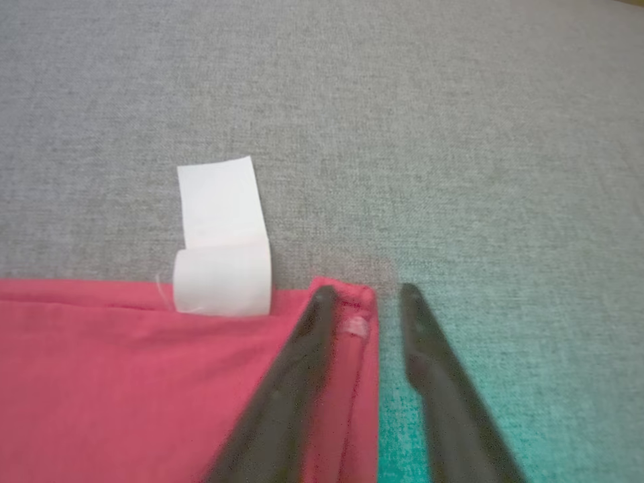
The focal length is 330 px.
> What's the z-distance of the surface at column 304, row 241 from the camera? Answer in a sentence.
From where the picture was taken, the surface at column 304, row 241 is about 11.3 cm away.
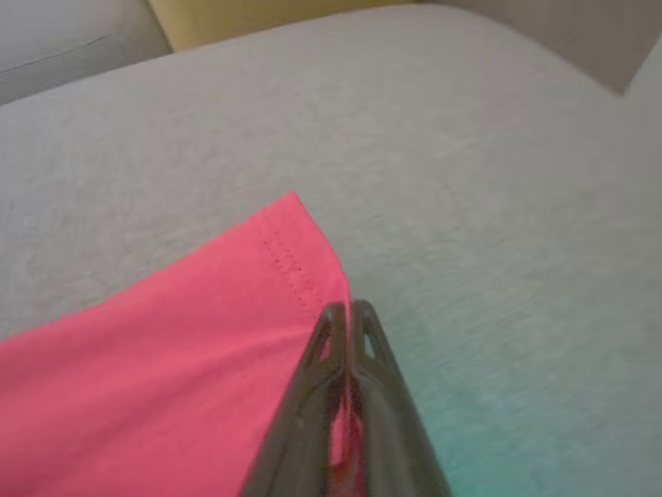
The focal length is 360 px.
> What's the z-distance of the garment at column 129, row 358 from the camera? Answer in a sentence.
From where the picture was taken, the garment at column 129, row 358 is about 13.1 cm away.
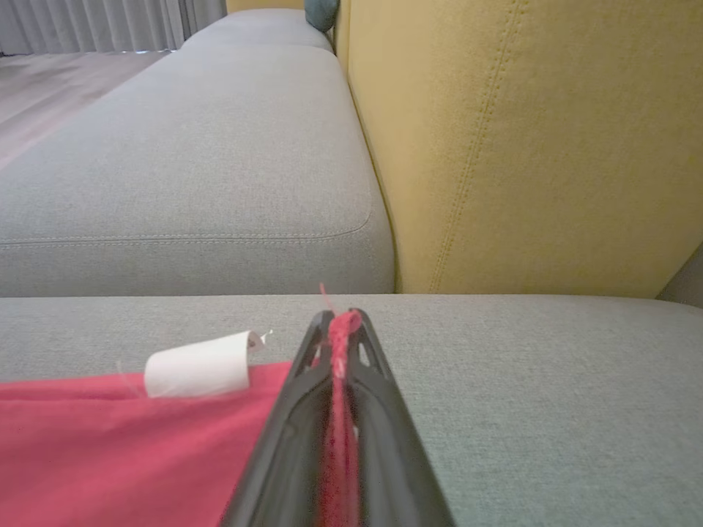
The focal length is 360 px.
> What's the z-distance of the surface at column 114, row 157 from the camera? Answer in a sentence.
From where the picture was taken, the surface at column 114, row 157 is about 46.2 cm away.
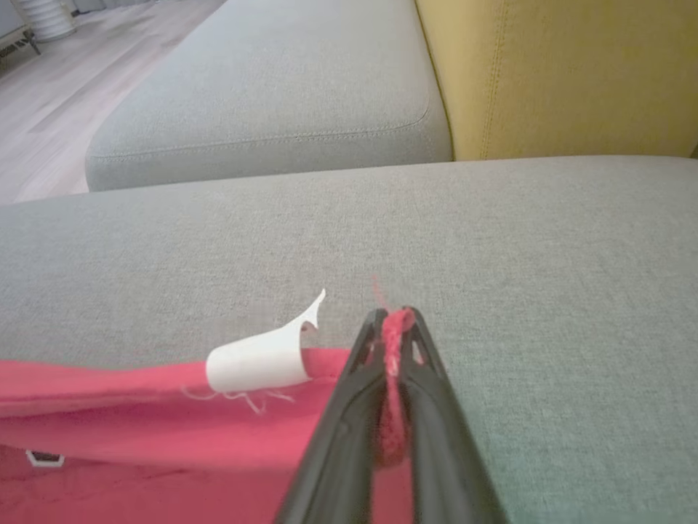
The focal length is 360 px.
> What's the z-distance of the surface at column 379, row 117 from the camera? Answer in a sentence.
From where the picture was taken, the surface at column 379, row 117 is about 50.5 cm away.
